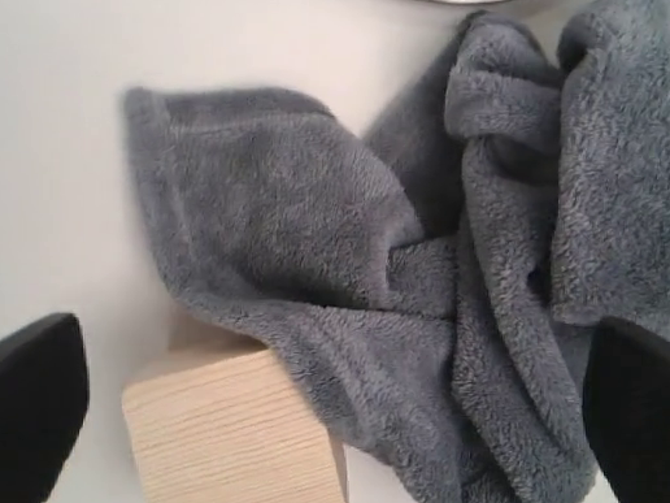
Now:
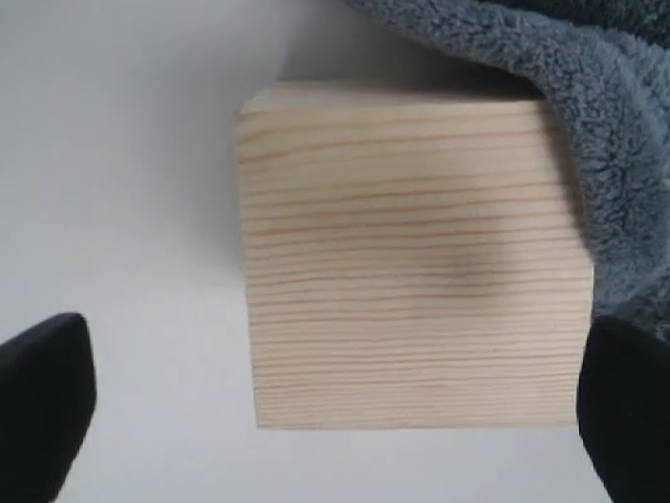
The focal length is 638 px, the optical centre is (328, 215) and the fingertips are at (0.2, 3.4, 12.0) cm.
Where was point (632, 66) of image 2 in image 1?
[310, 323]
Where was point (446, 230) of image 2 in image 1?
[243, 425]
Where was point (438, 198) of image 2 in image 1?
[234, 409]
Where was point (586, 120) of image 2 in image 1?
[284, 356]
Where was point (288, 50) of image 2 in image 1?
[171, 325]
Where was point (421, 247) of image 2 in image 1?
[232, 438]
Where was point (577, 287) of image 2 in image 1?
[320, 441]
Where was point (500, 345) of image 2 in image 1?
[289, 485]
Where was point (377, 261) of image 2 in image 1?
[211, 451]
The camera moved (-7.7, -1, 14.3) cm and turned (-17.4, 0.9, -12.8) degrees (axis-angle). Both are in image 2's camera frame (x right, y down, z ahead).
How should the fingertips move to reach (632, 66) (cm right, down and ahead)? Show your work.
In image 1: (310, 323)
Lens distortion: small
Without the rotation = (310, 323) rotated by (17.4, -0.9, 12.8) degrees = (298, 122)
Disparity in x = 298 - 632 = -334 px
Pixels from centre = 298 - 328 = -30 px
Depth = (focal length × move right - pixels from centre × move ahead) / disparity = (638 × (-7.7) - (-30) × 14.3) / (-334) = (-4912.6 - (-429)) / (-334) = -4483.6 / (-334) = 13.4 cm
Right of the camera = (x - centre x) × depth / focal length = (632 - 328) × 13.4 / 638 = 6.4 cm
Down from the camera = (y - centre y) × depth / focal length = (66 - 215) × 13.4 / 638 = -3.1 cm
From the fingertips = (right, down, depth) - fingertips = (6.4, -3.1, 13.4) - (0.2, 3.4, 12.0) = (6.2, -6.5, 1.4) cm
Between the fingers? no
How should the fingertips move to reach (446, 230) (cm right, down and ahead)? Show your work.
In image 1: (243, 425)
Lens distortion: small
Without the rotation = (243, 425) rotated by (17.4, -0.9, 12.8) degrees = (215, 202)
Disparity in x = 215 - 446 = -231 px
Pixels from centre = 215 - 328 = -113 px
Depth = (focal length × move right - pixels from centre × move ahead) / disparity = (638 × (-7.7) - (-113) × 14.3) / (-231) = (-4912.6 - (-1615.9)) / (-231) = -3296.7 / (-231) = 14.3 cm
Right of the camera = (x - centre x) × depth / focal length = (446 - 328) × 14.3 / 638 = 2.6 cm
Down from the camera = (y - centre y) × depth / focal length = (230 - 215) × 14.3 / 638 = 0.3 cm
From the fingertips = (right, down, depth) - fingertips = (2.6, 0.3, 14.3) - (0.2, 3.4, 12.0) = (2.4, -3.1, 2.3) cm
Between the fingers? no
